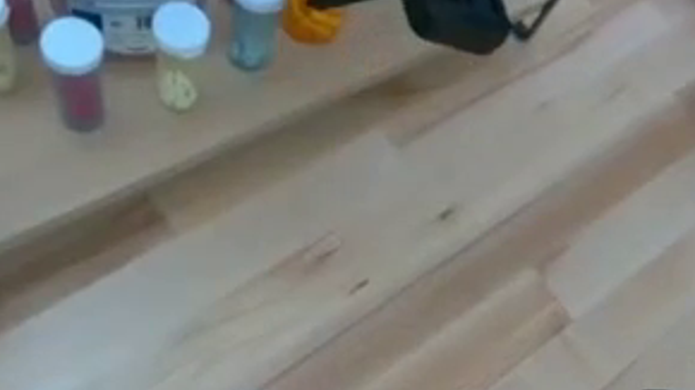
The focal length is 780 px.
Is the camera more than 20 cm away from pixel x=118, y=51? yes
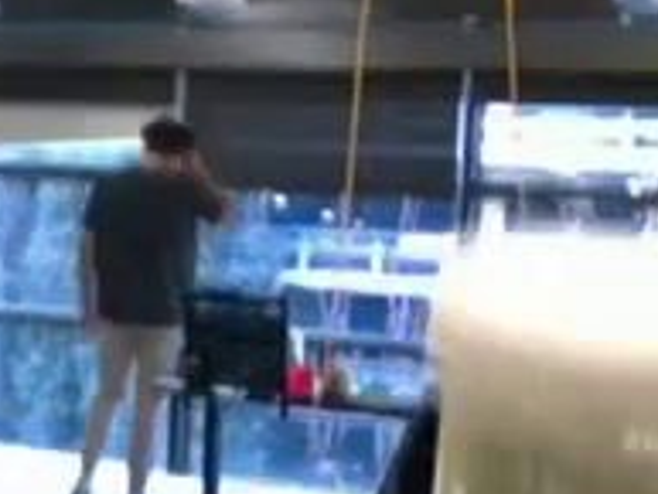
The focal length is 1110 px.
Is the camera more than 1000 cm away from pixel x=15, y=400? no
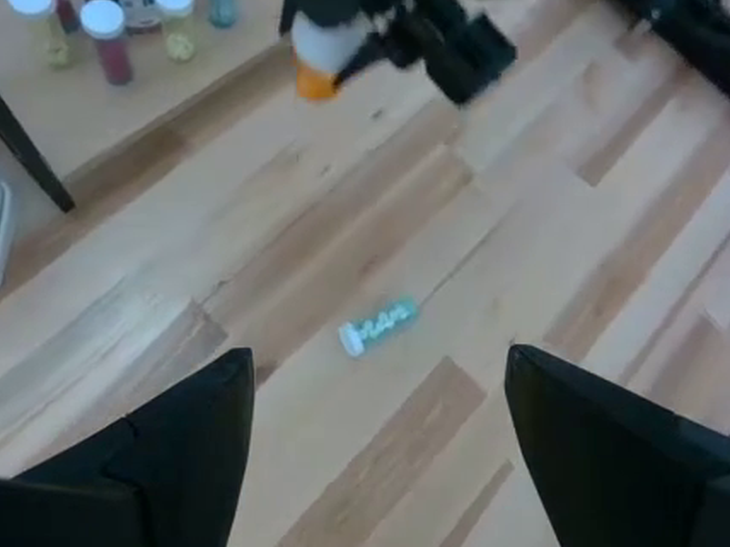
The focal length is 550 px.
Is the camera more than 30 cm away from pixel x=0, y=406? yes
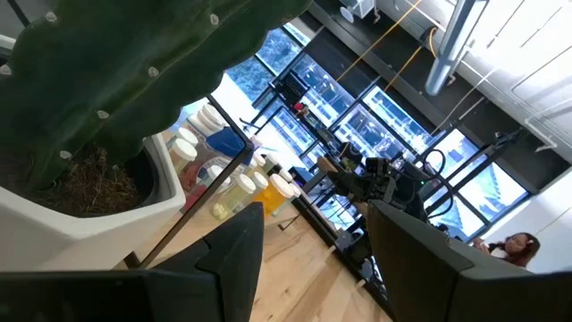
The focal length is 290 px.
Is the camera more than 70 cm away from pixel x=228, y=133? no
